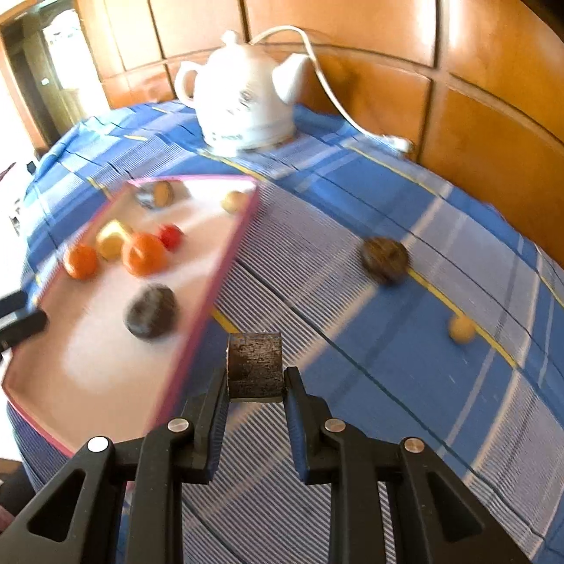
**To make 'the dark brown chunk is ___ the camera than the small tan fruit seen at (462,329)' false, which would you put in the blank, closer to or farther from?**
farther from

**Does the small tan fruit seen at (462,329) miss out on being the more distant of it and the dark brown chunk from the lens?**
no

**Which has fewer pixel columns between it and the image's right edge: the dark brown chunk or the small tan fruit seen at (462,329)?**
the small tan fruit

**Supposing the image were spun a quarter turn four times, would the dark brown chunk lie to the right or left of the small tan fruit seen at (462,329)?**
left

